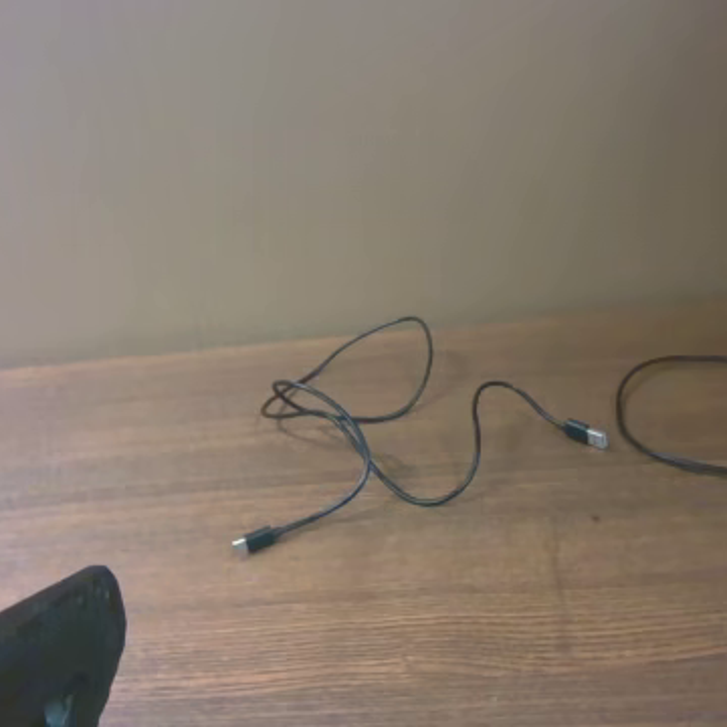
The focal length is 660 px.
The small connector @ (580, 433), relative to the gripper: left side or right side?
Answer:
right
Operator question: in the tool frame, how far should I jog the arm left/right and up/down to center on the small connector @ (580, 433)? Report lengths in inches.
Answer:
3.5 inches right, 5.9 inches down
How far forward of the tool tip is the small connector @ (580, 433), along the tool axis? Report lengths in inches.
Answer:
11.9 inches
